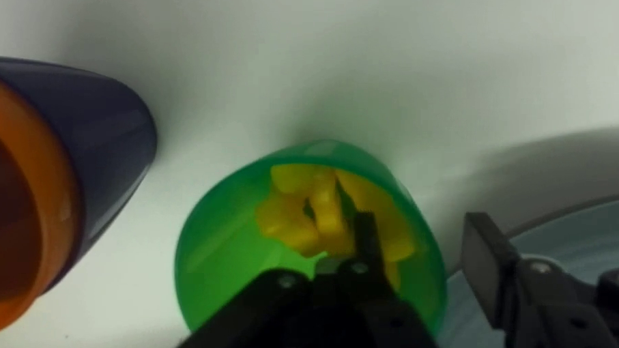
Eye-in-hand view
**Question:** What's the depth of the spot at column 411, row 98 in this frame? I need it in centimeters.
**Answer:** 19.9

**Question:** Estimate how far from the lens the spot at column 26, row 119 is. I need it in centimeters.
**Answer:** 12.9

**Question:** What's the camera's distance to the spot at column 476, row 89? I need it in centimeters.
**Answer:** 19.4

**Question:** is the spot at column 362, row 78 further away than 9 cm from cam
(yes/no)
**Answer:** yes

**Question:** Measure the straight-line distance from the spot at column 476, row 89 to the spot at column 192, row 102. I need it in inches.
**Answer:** 4.6

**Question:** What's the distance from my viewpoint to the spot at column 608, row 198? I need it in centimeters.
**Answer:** 19.9

